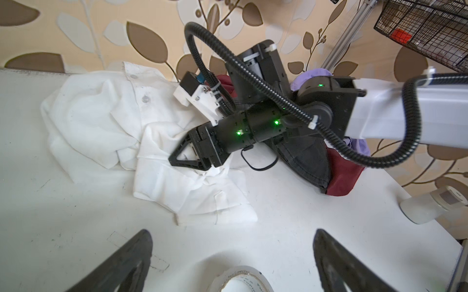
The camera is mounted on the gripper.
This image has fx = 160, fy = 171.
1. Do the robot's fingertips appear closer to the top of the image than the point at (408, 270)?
Yes.
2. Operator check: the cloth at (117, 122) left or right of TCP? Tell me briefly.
The cloth at (117, 122) lies to the gripper's left.
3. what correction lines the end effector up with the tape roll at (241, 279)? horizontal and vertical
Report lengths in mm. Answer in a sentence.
The end effector points straight at the tape roll at (241, 279) after shifting 12 millimetres right and 156 millimetres down.
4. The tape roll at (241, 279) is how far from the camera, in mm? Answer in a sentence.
Along the camera's viewing axis, the tape roll at (241, 279) is 214 millimetres out.
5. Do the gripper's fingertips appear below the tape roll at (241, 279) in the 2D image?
No.
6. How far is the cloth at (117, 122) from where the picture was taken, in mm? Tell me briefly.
The cloth at (117, 122) is at a depth of 246 millimetres.
